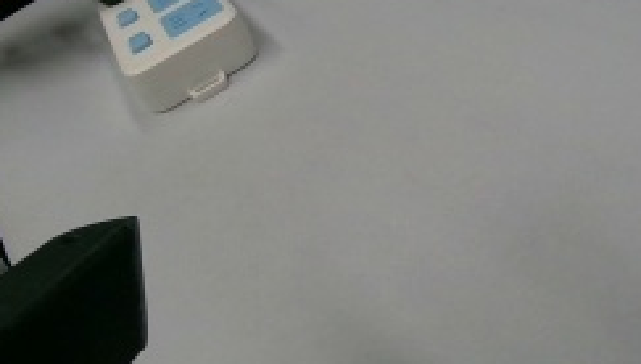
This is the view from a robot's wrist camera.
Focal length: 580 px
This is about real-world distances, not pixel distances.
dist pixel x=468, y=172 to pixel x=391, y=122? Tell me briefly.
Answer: The distance is about 4.9 cm.
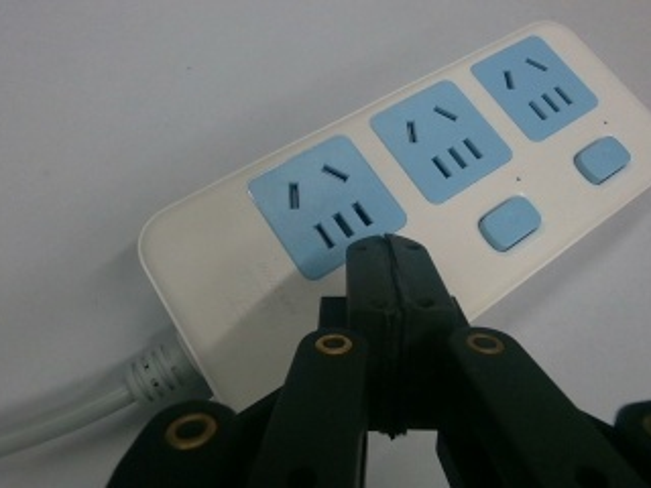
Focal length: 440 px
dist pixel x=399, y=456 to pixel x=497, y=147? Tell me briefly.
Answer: The distance is about 10.0 cm.
